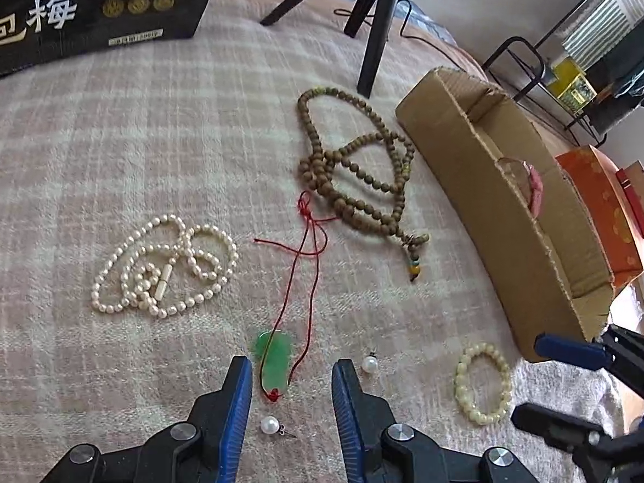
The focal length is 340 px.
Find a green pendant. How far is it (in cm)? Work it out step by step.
Location: (275, 372)
Edges: (270, 391), (273, 334)
Size in the image = sqrt((273 - 270)^2 + (391 - 334)^2) = 57 px
True size: about 2.7 cm
Distance = focal length * true size / size in the image = 340 * 2.7 / 57 = 16.1 cm
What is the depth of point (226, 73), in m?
0.22
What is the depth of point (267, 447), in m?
0.14
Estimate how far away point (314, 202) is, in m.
0.20
